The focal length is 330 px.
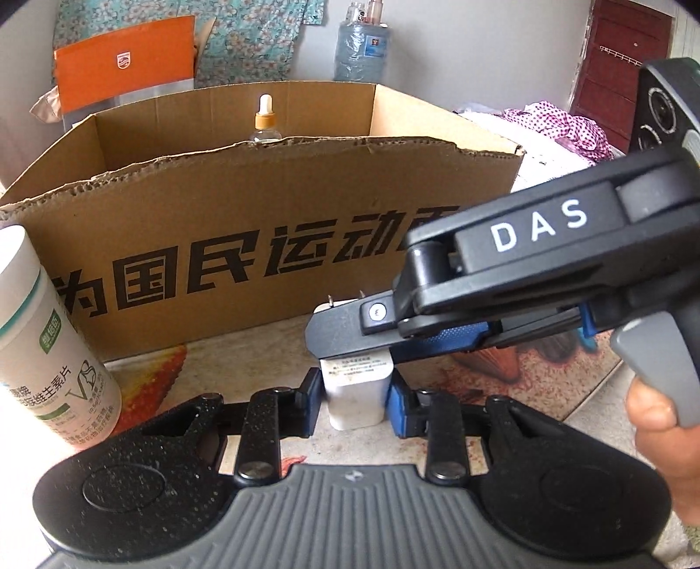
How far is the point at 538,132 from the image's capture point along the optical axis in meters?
0.484

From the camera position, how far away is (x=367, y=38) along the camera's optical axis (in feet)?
3.897

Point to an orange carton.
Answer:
[124, 61]

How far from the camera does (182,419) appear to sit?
0.275 ft

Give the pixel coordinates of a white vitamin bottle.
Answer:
(48,350)

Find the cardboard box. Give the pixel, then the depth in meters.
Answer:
(263,210), 0.143 meters

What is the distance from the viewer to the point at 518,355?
208mm

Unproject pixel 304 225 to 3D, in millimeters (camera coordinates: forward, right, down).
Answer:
(160, -24, -37)

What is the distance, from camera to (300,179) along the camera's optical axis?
139mm

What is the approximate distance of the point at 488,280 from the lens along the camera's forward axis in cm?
6.2

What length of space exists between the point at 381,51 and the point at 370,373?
169.4cm

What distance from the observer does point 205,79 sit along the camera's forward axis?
4.037 feet

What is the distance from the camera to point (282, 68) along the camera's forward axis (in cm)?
135.7

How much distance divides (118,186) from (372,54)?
5.381 ft

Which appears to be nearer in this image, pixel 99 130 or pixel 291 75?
pixel 99 130

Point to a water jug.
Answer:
(361,48)

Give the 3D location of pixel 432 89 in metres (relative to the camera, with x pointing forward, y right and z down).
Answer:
(1.723, 0.511, -1.332)

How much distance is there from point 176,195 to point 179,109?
0.731 feet

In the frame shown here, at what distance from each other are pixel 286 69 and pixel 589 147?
1521 millimetres

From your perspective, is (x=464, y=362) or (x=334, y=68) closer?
(x=464, y=362)

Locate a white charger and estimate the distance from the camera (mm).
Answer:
(357, 403), 133 mm

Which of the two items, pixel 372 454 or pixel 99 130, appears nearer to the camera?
pixel 372 454
